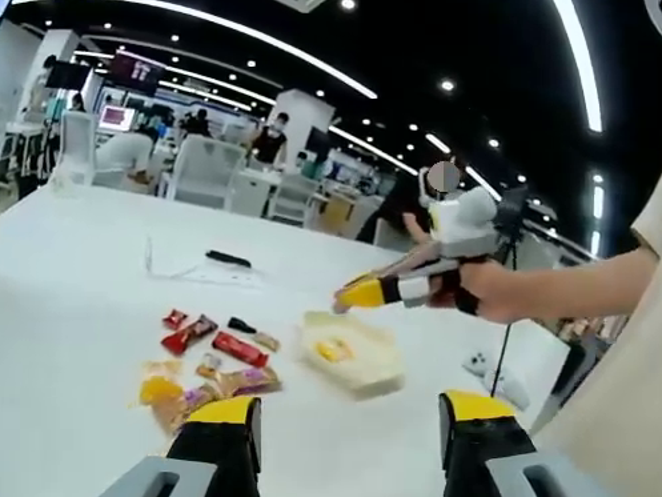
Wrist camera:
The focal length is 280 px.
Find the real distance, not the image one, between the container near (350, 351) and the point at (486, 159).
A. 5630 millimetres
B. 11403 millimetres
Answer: A
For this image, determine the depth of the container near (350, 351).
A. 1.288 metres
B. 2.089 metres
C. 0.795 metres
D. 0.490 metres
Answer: D
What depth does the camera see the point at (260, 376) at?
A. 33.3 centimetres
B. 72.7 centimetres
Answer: A
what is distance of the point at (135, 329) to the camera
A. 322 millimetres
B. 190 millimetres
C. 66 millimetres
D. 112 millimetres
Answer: A
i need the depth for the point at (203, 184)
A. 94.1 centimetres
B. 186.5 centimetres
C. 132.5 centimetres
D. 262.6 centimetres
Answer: B
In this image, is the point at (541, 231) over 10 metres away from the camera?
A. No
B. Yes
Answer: A
